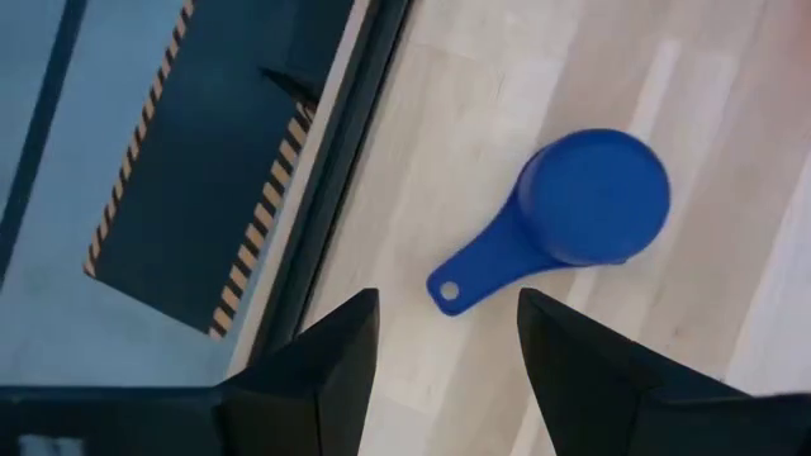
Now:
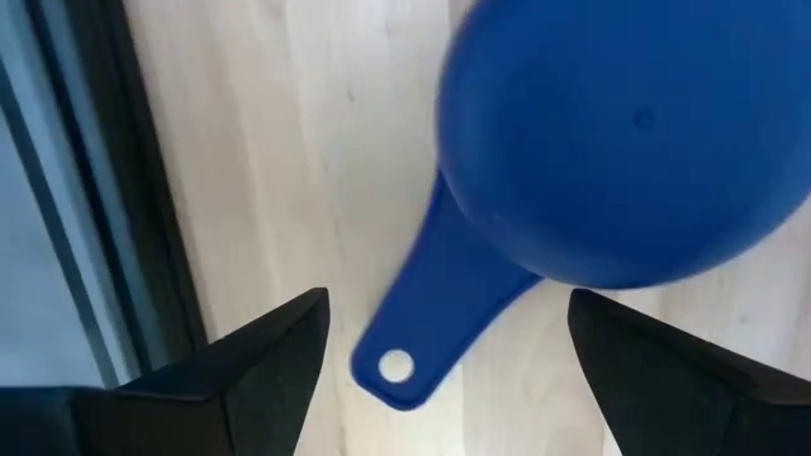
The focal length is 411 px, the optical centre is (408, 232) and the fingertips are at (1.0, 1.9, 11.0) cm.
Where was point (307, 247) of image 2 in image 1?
[421, 212]
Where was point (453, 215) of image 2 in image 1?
[511, 220]
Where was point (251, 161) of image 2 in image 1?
[412, 164]
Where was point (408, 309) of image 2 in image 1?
[466, 262]
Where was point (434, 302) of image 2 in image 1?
[481, 264]
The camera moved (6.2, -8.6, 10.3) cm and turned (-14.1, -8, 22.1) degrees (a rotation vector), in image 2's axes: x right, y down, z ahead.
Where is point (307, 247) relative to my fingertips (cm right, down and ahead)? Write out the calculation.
Same point in image 1: (421, 212)
Lens distortion: small
Without the rotation = (421, 212) rotated by (14.1, 8, -22.1) degrees = (451, 94)
Parallax in y = 94 - 247 = -153 px
Pixels from centre = 94 - 232 = -138 px
Depth = (focal length * move down - pixels from centre * move ahead) / parallax = (411 * (-8.6) - (-138) * 10.3) / (-153) = (-3534.6 - (-1421.4)) / (-153) = -2113.2 / (-153) = 13.8 cm
Right of the camera = (x - centre x) * depth / focal length = (307 - 408) * 13.8 / 411 = -3.4 cm
Down from the camera = (y - centre y) * depth / focal length = (247 - 232) * 13.8 / 411 = 0.5 cm
From the fingertips = (right, down, depth) - fingertips = (-3.4, 0.5, 13.8) - (1.0, 1.9, 11.0) = (-4.4, -1.4, 2.8) cm
Would the fingertips close on that exact spot? no
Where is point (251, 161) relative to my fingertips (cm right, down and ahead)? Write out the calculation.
Same point in image 1: (412, 164)
Lens distortion: small
Without the rotation = (412, 164) rotated by (14.1, 8, -22.1) degrees = (422, 47)
Parallax in x = 422 - 251 = 171 px
Pixels from centre = 422 - 408 = 14 px
Depth = (focal length * move right - pixels from centre * move ahead) / parallax = (411 * 6.2 - 14 * 10.3) / 171 = (2548.2 - 144.2) / 171 = 2404 / 171 = 14.1 cm
Right of the camera = (x - centre x) * depth / focal length = (251 - 408) * 14.1 / 411 = -5.4 cm
Down from the camera = (y - centre y) * depth / focal length = (161 - 232) * 14.1 / 411 = -2.4 cm
From the fingertips = (right, down, depth) - fingertips = (-5.4, -2.4, 14.1) - (1.0, 1.9, 11.0) = (-6.4, -4.3, 3.1) cm
Would the fingertips close on that exact spot? no
